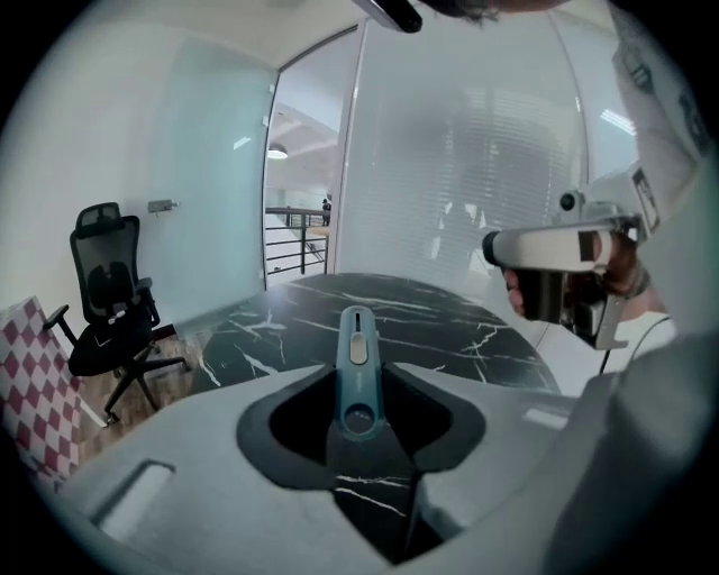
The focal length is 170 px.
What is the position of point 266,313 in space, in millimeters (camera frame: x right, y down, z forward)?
(-231, 70, 386)

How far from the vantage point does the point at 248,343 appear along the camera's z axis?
290mm

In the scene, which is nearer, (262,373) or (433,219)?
(262,373)

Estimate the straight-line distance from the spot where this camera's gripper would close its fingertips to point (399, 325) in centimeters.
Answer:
32.0

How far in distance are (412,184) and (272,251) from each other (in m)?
1.825

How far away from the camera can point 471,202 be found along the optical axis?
56.5 cm

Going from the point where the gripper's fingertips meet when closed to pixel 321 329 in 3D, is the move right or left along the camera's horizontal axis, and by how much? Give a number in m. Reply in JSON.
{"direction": "left", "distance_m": 0.093}

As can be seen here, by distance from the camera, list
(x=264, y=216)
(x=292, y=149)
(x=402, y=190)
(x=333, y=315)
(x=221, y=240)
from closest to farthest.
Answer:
(x=333, y=315), (x=402, y=190), (x=221, y=240), (x=264, y=216), (x=292, y=149)

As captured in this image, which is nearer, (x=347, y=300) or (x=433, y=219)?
(x=347, y=300)

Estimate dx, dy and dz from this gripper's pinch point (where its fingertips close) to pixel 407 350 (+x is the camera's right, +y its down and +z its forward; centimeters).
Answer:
(9.0, 8.3, 22.3)

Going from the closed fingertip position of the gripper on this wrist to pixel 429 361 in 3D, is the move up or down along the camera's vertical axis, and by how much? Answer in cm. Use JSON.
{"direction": "down", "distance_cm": 9.8}

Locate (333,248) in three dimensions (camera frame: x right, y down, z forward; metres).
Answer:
(-0.156, -0.215, 0.961)

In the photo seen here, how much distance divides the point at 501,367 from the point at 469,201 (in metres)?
0.602

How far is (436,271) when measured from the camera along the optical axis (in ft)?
2.325

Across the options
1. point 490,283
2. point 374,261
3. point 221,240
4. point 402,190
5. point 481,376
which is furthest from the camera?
point 221,240

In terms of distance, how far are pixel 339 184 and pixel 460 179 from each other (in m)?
0.590

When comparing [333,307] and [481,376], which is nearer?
[481,376]

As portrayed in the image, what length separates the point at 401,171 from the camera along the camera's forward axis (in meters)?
0.670

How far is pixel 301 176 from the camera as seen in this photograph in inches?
77.10

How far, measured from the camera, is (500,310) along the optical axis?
59.3cm

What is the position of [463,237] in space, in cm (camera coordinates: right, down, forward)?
(42.1, -19.8, 61.6)

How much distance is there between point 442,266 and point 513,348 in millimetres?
433

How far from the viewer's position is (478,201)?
0.550 meters

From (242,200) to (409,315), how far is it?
158.6cm

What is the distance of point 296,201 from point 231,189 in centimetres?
110.4

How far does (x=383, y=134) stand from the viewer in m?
0.648

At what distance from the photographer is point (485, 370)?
28.7 centimetres
